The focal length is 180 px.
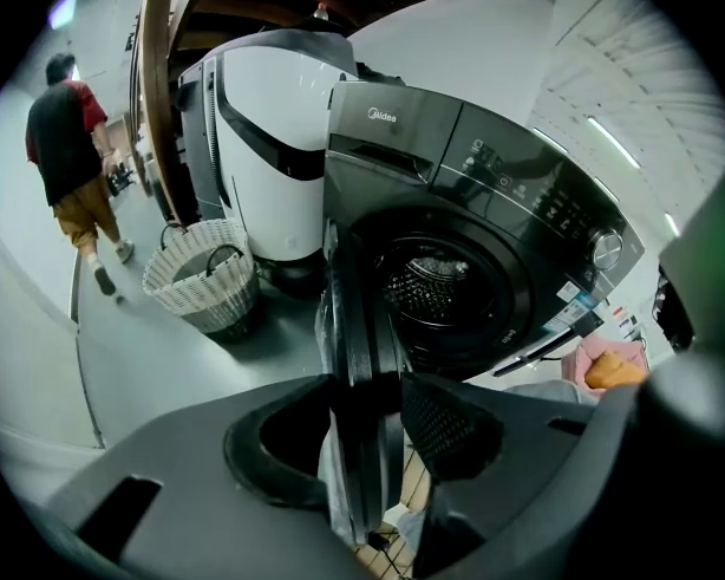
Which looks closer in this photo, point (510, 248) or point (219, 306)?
point (510, 248)

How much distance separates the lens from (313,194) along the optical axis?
589 millimetres

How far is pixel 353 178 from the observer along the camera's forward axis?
0.281 metres

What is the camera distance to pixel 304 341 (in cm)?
75.7

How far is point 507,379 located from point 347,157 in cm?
153.7

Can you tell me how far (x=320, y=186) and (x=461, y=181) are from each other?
54.2 cm

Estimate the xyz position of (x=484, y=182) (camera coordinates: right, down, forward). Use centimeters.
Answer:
(16.3, -14.4, 18.8)

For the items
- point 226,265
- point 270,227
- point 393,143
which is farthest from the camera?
point 270,227

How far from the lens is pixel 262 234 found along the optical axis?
62.9 centimetres

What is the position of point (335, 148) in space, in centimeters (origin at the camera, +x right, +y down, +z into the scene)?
(-4.7, -24.7, 25.9)

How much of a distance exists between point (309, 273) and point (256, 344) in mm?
406

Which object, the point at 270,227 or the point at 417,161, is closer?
the point at 417,161

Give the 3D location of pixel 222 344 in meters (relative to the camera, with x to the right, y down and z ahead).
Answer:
(-0.647, 0.253, 0.686)

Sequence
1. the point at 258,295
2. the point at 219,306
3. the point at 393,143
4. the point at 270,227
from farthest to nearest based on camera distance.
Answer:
the point at 258,295 → the point at 270,227 → the point at 219,306 → the point at 393,143

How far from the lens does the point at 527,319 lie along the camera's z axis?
0.284 meters

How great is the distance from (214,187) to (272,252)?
1.169 feet

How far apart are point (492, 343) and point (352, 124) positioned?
0.550 meters

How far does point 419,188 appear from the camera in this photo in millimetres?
236

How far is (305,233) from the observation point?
2.203ft

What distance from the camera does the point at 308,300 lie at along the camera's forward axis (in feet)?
2.826

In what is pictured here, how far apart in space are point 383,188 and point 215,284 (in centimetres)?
55.1

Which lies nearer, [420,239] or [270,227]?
[420,239]

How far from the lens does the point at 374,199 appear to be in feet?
0.931
